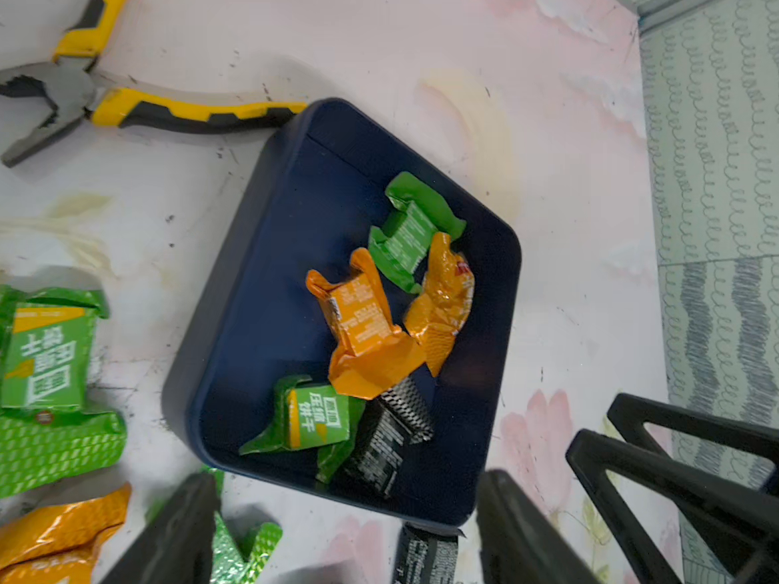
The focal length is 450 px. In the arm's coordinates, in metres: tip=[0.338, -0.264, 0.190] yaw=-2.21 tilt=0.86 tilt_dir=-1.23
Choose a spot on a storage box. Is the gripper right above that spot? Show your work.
Storage box: at (291, 242)
Going straight down, the gripper lands at: (198, 423)
Offset right in the image ≈ 0.066 m
Offset up in the image ≈ 0.090 m
Image right, in the arm's axes = (cos(yaw), sin(yaw)) = (cos(-2.21), sin(-2.21)) = (-0.597, -0.803)
Image up, in the arm's axes = (-sin(yaw), cos(yaw)) = (0.803, -0.597)
Move = offset right × image right + offset up × image up = 0.066 × (-0.597, -0.803) + 0.090 × (0.803, -0.597) = (0.033, -0.107) m
Target = tip + move = (0.338, -0.264) + (0.033, -0.107) = (0.371, -0.371) m
Length of the move = √(0.033² + (-0.107)²) = 0.112 m
Lined up (within 0.02 m)? 0.112 ≥ 0.02, so no
